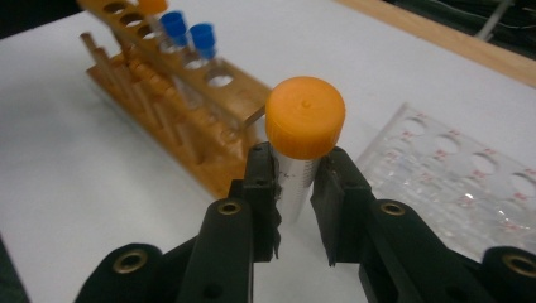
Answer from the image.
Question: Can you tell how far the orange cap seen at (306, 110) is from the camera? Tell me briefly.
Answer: The z-distance from the camera to the orange cap seen at (306, 110) is 6.8 centimetres.

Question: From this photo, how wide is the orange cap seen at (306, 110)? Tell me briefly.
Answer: Edge to edge, the orange cap seen at (306, 110) spans 1.9 centimetres.

